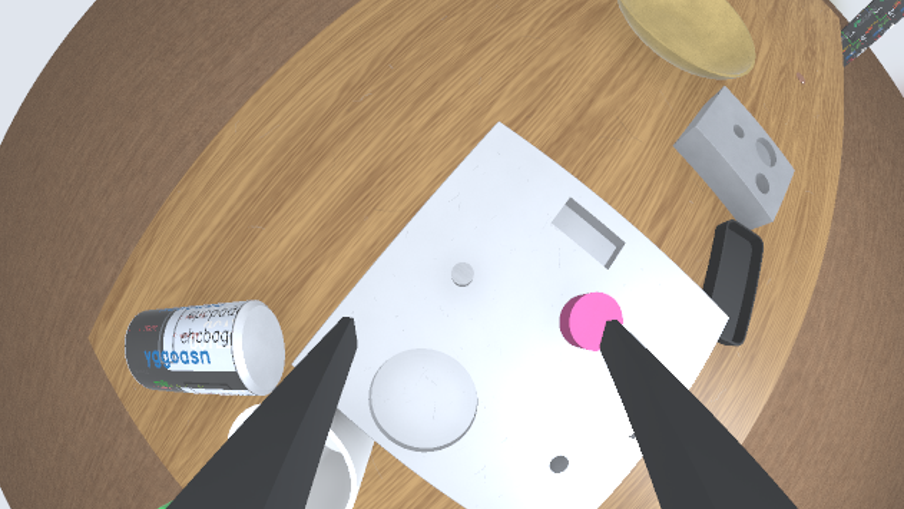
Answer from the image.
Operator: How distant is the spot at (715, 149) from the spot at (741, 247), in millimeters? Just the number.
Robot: 93
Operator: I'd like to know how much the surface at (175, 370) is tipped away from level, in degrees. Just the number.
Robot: 24
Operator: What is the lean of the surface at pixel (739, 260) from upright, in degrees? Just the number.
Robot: 90
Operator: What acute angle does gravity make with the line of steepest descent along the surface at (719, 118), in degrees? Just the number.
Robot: 90
